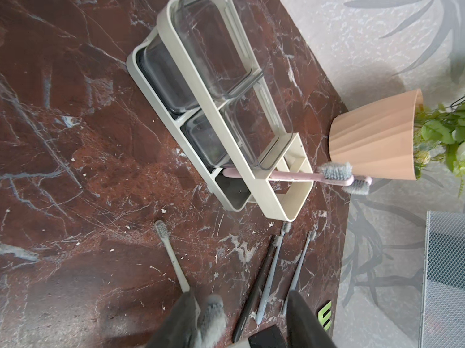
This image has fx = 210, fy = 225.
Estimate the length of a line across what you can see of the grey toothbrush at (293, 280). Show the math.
Actual size ≈ 18.2 cm
Edges: (282, 311), (313, 231)
Apparent size = √((313 - 282)² + (311 - 231)²) = 86 px
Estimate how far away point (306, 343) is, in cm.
6.6
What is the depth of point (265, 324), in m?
0.402
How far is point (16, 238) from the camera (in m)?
0.170
